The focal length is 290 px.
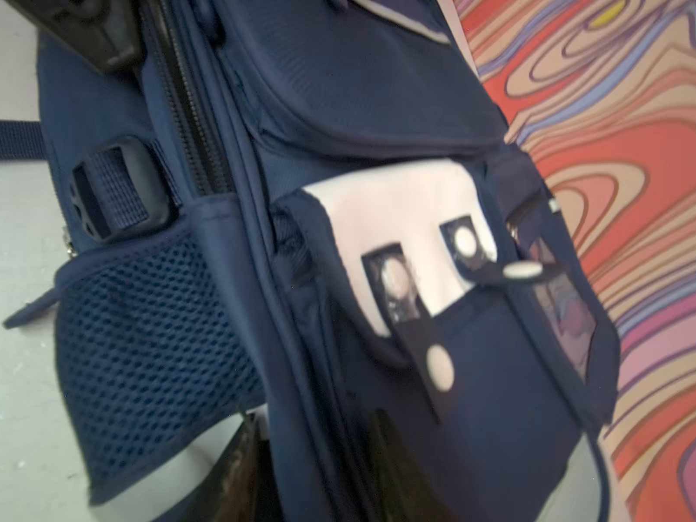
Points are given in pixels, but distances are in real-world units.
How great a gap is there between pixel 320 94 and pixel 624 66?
0.433 meters

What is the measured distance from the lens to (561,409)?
0.605ft

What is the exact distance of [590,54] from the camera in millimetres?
385

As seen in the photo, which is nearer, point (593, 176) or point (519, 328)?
point (519, 328)

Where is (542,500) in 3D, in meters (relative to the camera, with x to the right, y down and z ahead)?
(0.096, 0.111, 0.156)

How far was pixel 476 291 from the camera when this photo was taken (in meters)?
0.163

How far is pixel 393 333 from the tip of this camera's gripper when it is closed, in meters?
0.039

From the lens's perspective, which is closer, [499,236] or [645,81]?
[499,236]

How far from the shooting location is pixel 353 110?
4.79 inches

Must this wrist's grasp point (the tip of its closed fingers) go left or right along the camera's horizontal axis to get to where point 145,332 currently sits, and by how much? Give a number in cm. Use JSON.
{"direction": "left", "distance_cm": 6.1}

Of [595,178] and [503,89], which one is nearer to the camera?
[595,178]

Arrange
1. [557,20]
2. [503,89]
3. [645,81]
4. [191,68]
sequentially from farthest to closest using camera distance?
[503,89]
[557,20]
[645,81]
[191,68]

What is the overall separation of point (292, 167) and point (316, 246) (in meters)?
0.033

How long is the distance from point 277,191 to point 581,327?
0.255 m

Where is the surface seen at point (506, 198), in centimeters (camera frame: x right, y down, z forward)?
(12.1, -4.5, 23.8)

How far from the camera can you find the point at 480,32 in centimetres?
49.2

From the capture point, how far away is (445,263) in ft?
0.493

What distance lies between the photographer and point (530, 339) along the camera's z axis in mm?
183

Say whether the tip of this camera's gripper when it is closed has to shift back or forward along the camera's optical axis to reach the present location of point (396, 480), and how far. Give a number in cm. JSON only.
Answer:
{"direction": "back", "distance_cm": 2.6}

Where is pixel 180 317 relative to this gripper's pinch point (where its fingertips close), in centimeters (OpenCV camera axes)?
(-5.2, -3.2, 0.4)

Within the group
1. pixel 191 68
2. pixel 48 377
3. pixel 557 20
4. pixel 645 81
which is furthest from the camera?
pixel 557 20

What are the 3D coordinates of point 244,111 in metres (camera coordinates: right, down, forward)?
(-0.038, -0.051, 0.104)

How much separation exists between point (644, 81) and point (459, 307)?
39.0 cm

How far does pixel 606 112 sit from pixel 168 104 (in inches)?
18.69

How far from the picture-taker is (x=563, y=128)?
40.7 centimetres

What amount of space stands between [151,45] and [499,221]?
0.640 ft

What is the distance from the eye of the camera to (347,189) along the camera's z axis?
0.371ft
